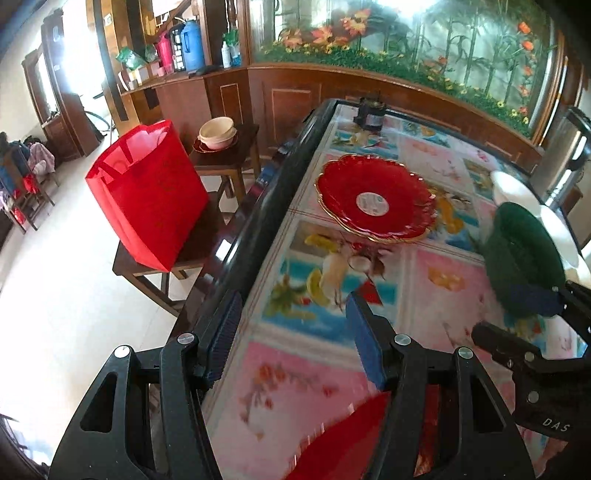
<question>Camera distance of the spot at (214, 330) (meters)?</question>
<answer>Approximately 0.082m.</answer>
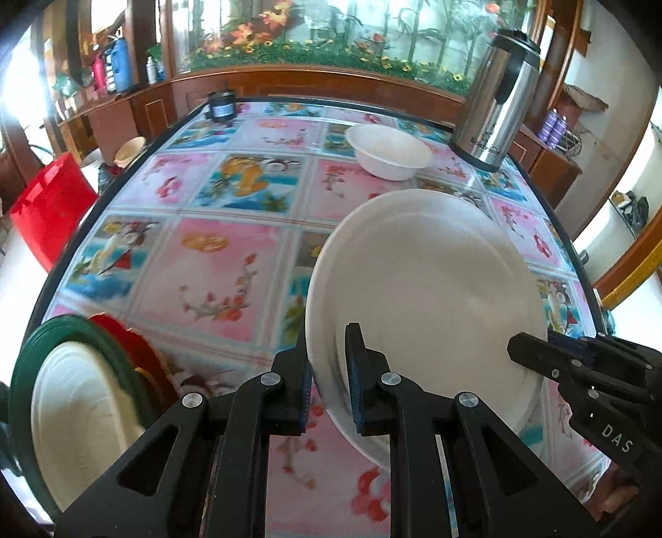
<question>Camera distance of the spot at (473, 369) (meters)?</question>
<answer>Approximately 0.130m.</answer>
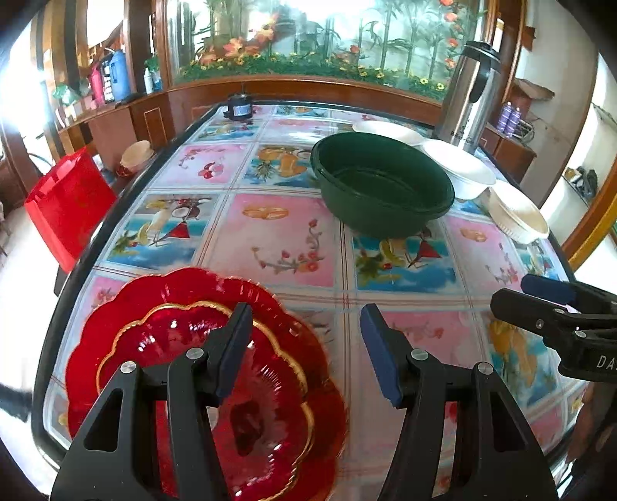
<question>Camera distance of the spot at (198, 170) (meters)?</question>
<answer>Approximately 0.325m.</answer>
